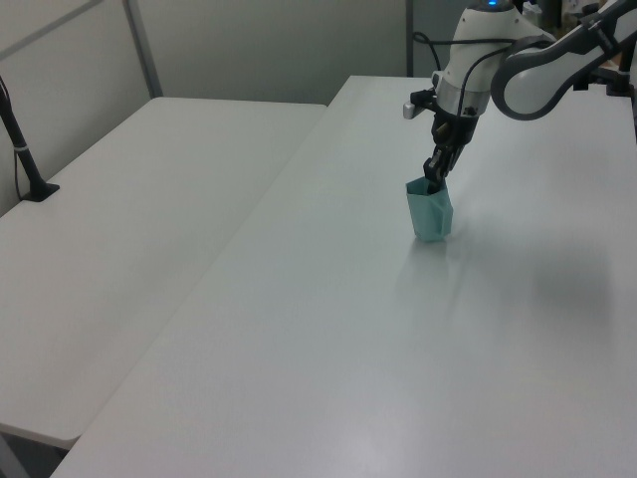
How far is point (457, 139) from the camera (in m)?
1.066
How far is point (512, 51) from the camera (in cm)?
93.3
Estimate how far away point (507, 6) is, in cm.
93.8
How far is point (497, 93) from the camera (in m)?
0.916
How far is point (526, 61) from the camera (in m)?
0.877
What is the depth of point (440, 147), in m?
1.086
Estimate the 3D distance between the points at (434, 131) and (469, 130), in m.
0.061
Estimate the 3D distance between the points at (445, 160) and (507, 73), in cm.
24.4
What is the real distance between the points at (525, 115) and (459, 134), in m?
0.162
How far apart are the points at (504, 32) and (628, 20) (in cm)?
18.2
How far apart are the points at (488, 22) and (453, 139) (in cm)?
20.9
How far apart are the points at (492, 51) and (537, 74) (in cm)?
11.1
